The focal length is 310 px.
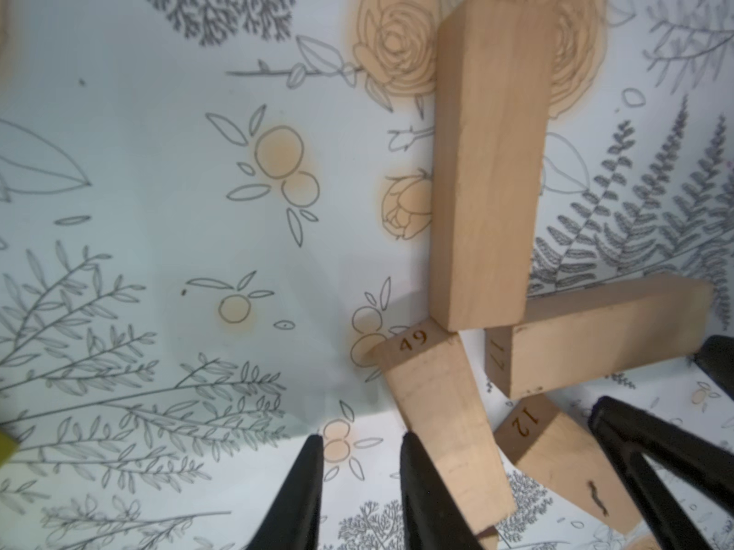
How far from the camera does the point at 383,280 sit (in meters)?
0.095

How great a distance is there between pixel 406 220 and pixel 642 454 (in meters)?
0.103

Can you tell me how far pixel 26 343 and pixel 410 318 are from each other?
0.105 meters

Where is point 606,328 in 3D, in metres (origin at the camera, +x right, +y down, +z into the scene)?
(0.076, 0.016, 0.101)

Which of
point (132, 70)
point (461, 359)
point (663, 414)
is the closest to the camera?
point (132, 70)

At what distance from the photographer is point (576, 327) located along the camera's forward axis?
98mm

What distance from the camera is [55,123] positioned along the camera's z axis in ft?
0.220

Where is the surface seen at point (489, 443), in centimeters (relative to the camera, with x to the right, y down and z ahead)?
(3.9, 5.1, 10.1)

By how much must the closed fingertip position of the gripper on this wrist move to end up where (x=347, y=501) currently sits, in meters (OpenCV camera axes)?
(-0.004, 0.028, 0.018)

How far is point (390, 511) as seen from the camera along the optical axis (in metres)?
0.119

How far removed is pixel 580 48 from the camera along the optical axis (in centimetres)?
9.0

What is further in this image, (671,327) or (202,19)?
(671,327)

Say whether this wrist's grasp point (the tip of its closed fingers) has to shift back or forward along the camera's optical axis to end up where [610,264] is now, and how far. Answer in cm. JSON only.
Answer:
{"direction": "forward", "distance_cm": 1.7}

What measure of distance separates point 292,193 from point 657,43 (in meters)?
0.117

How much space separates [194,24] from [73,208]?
50 millimetres

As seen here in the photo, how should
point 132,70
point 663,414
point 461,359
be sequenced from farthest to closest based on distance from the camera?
1. point 663,414
2. point 461,359
3. point 132,70

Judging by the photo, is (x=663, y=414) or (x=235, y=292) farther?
(x=663, y=414)

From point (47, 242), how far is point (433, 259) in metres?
0.100

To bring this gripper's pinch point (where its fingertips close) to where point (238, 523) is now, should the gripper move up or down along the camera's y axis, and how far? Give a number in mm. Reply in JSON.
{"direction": "down", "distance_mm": 30}

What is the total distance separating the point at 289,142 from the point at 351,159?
0.017 m

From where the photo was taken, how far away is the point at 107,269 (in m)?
0.077

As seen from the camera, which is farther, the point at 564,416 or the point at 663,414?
the point at 663,414

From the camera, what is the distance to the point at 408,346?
0.304 feet

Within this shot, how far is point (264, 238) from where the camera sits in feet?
0.274

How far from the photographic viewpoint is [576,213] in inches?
4.11

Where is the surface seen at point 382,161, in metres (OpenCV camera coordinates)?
(0.004, -0.030, 0.086)

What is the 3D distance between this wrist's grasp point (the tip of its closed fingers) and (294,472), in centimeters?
2.3
